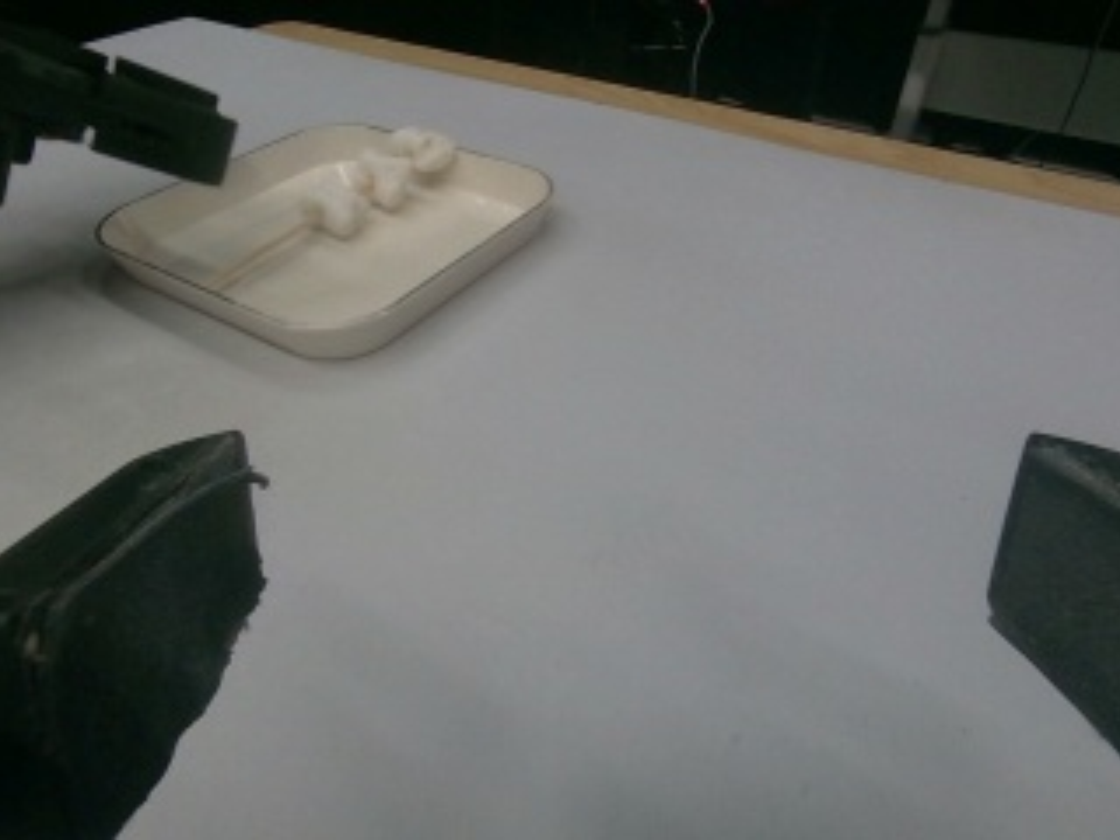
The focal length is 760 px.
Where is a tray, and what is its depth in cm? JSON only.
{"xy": [327, 292], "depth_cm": 29.8}
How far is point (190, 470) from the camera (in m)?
0.074
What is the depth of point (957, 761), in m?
0.160
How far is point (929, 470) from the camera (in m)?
0.226
